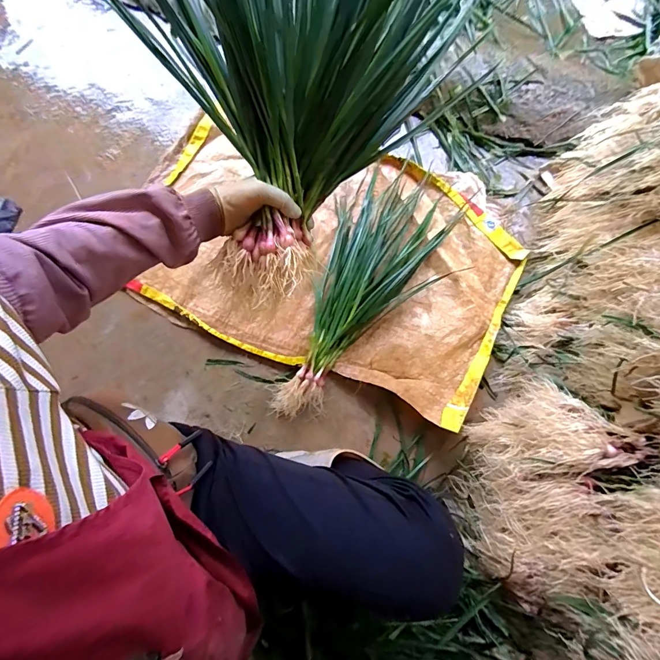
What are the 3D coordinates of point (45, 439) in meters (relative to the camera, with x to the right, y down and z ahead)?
(-0.169, 0.065, 0.215)

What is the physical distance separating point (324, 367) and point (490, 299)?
1.313 ft

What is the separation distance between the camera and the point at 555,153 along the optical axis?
0.884 meters

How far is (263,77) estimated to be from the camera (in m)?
0.404

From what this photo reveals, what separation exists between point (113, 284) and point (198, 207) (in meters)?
0.123

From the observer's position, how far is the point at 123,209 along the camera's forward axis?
1.225ft

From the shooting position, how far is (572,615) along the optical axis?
0.456 meters

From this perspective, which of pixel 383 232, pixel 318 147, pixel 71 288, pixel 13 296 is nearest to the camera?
pixel 13 296

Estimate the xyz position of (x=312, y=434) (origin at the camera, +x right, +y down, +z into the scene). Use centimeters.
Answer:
(-3.7, 21.8, 75.5)

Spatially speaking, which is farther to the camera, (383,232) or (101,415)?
(383,232)

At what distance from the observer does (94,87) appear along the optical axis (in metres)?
0.942

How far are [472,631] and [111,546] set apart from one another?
24.67 inches

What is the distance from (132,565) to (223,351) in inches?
23.81

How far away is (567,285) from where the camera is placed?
0.725 meters

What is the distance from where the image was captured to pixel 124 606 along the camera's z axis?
19.6 centimetres

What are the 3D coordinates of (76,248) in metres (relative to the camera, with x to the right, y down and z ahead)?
(-0.231, -0.074, 0.330)

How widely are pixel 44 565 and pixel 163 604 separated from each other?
0.097 m

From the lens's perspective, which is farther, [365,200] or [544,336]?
[365,200]

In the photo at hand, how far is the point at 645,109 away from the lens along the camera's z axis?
726mm

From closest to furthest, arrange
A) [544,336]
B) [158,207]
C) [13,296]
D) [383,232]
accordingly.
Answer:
[13,296], [158,207], [544,336], [383,232]

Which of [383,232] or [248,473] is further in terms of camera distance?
[383,232]

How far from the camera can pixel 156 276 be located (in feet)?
2.697

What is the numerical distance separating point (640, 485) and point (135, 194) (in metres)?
0.653
